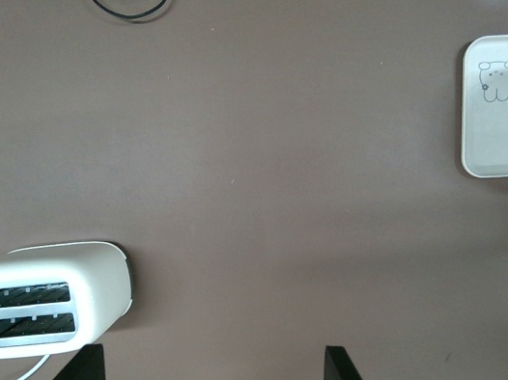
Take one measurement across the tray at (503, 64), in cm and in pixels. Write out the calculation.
True size ~ 22.2 cm
Edges: (502, 36), (502, 176)
Size in the image = 176 - 36 = 140 px
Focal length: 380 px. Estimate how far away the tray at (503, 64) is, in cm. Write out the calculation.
Distance from the camera = focal length * true size / size in the image = 380 * 22.2 / 140 = 60.3 cm
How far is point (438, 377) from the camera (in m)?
0.657
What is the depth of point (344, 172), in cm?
62.4
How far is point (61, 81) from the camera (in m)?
0.616
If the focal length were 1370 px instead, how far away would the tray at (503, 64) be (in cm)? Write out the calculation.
Distance from the camera = focal length * true size / size in the image = 1370 * 22.2 / 140 = 217.2 cm
